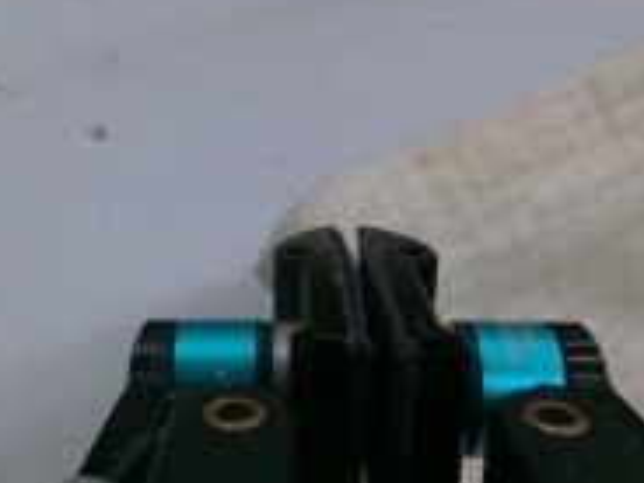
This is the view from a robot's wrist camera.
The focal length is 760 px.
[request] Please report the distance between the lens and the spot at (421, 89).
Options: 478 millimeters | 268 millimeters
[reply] 268 millimeters
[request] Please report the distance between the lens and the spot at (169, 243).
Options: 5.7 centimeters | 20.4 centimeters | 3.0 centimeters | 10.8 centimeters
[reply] 20.4 centimeters
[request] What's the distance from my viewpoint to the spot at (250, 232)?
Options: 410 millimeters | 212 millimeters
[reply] 212 millimeters
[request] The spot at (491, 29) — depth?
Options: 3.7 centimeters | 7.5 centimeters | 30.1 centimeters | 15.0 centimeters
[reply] 30.1 centimeters
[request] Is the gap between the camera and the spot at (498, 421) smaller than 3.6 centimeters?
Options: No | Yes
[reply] No
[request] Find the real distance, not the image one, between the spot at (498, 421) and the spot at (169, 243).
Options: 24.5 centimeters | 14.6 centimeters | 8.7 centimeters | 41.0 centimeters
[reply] 14.6 centimeters
